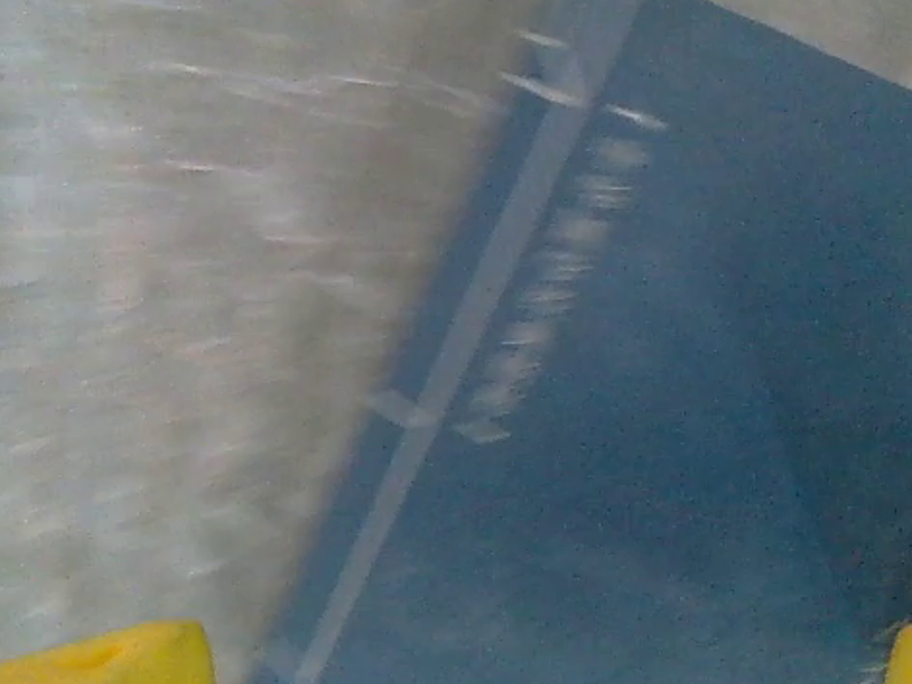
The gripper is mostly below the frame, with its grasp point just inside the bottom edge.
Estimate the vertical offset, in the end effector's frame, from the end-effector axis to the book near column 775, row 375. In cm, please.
3.0 centimeters up
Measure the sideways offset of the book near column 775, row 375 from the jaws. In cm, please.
2.9 centimeters right
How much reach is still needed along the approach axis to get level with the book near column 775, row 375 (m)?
0.019 meters
